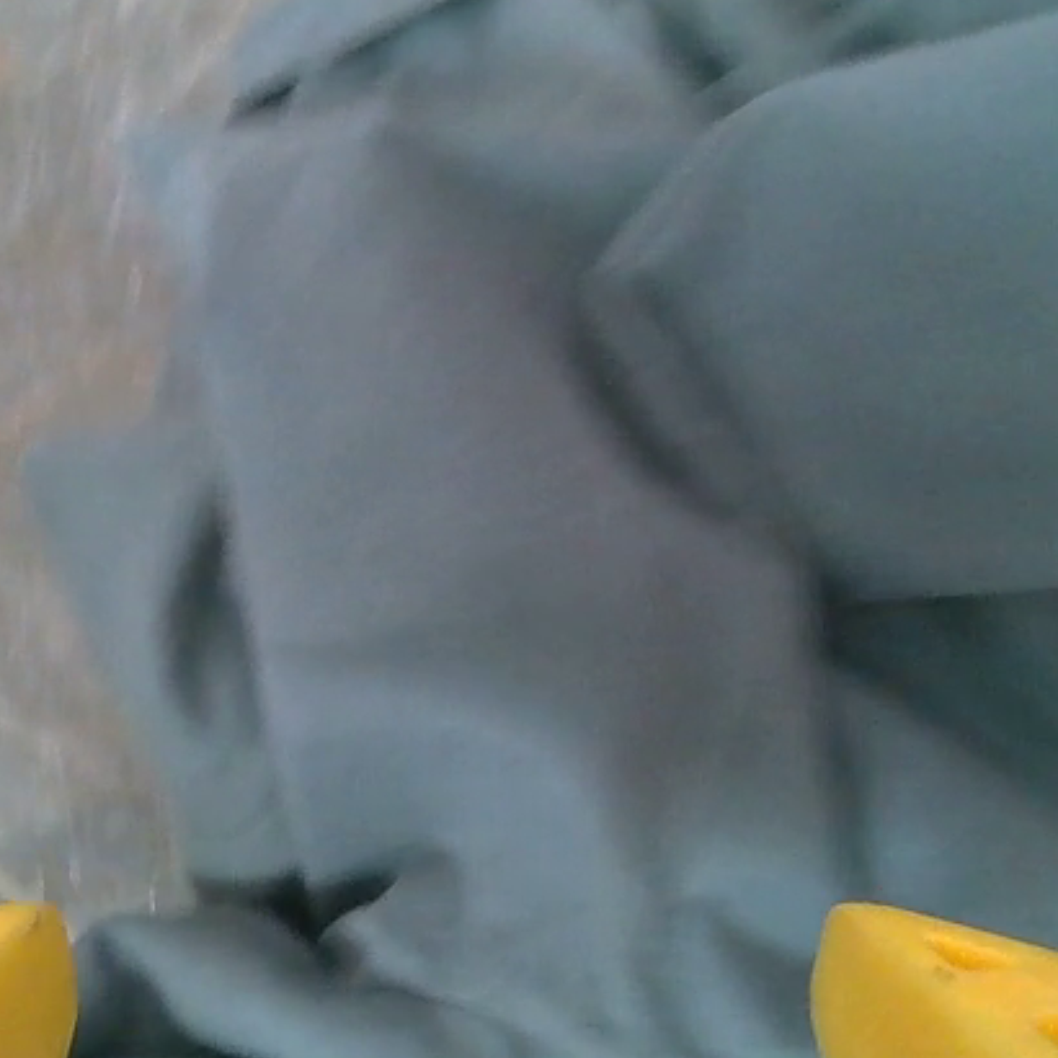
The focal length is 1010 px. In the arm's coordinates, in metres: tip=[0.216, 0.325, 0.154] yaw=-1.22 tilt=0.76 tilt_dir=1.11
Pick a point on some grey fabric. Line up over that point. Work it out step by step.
Grey fabric: pixel (672, 517)
Where the gripper would land: (807, 781)
Offset right in the image ≈ -0.004 m
Offset up in the image ≈ 0.048 m
Image right, in the arm's axes = (cos(yaw), sin(yaw)) = (cos(-1.22), sin(-1.22)) = (0.344, -0.939)
Image up, in the arm's axes = (-sin(yaw), cos(yaw)) = (0.939, 0.344)
Move = offset right * image right + offset up * image up = -0.004 * (0.344, -0.939) + 0.048 * (0.939, 0.344) = (0.044, 0.020) m
Target = tip + move = (0.216, 0.325) + (0.044, 0.020) = (0.260, 0.345) m
Distance to move = sqrt(0.044^2 + 0.020^2) = 0.048 m
Lined up before moving (within 0.02 m)? 0.048 >= 0.02, so no
